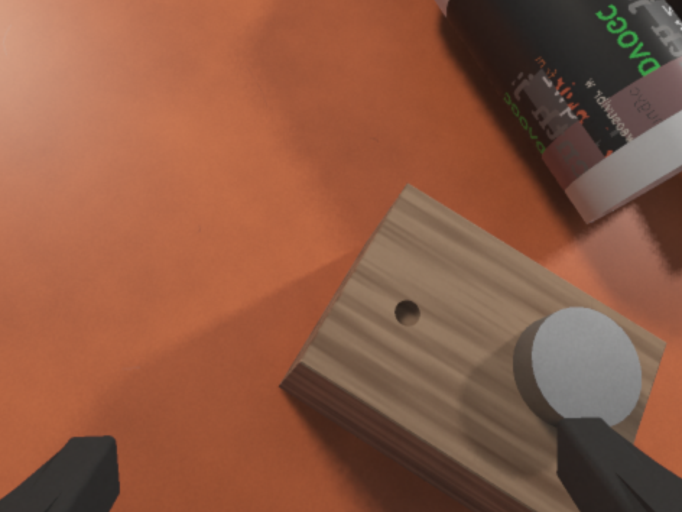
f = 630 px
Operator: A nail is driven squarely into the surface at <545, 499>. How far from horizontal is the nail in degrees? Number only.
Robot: 90
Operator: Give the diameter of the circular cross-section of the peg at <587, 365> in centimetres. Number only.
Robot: 3.0
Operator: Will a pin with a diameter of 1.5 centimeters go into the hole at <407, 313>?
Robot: No.
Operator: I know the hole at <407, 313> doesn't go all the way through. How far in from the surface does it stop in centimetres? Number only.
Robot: 0.4
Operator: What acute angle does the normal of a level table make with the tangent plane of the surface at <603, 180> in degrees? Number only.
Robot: 14
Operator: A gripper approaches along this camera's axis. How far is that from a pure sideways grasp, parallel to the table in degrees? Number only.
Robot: 70
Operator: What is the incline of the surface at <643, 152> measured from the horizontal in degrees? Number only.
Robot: 49
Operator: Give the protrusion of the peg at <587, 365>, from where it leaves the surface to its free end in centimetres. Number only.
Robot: 1.1
